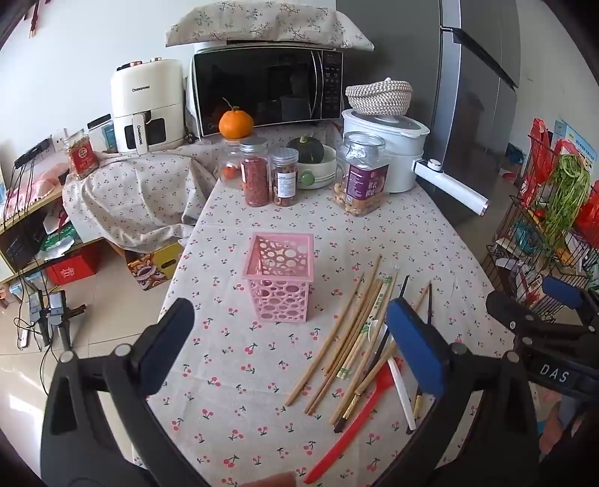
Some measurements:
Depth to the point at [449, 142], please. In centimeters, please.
51.9 centimeters
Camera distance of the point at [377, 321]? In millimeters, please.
280 millimeters
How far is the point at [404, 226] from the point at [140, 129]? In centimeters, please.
69.3 centimeters
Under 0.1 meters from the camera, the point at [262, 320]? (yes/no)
No
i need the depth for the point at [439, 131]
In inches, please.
20.8 inches
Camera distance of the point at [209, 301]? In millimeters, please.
327 millimeters
